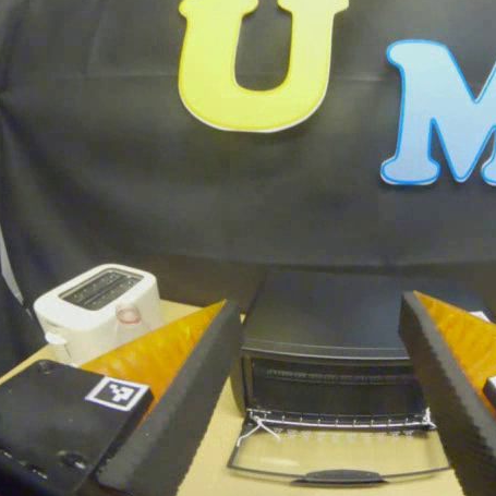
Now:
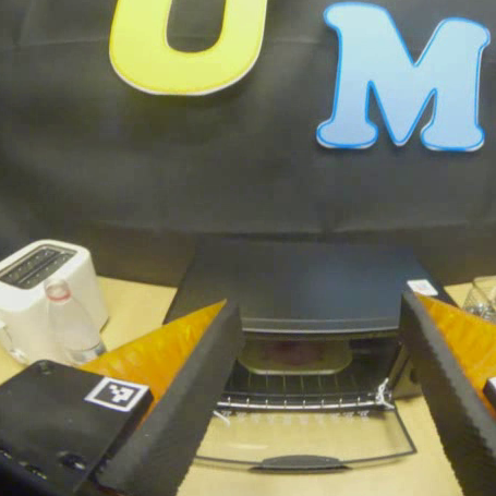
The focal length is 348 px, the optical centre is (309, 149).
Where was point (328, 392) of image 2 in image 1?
[378, 413]
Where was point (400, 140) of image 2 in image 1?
[462, 176]
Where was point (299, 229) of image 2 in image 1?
[361, 262]
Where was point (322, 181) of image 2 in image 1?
[386, 216]
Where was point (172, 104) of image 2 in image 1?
[240, 139]
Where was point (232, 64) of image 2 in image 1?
[300, 103]
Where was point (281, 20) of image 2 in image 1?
[345, 57]
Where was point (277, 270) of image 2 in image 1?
[341, 303]
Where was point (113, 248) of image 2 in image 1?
[181, 275]
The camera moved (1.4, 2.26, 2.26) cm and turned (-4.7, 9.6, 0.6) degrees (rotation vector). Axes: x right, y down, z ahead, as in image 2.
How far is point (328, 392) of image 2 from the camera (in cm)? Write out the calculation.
In image 1: (378, 413)
Lens distortion: too large to triangulate
Depth: about 36.0 cm
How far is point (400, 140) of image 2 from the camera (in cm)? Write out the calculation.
In image 1: (462, 176)
Lens distortion: too large to triangulate
Depth: about 66.7 cm
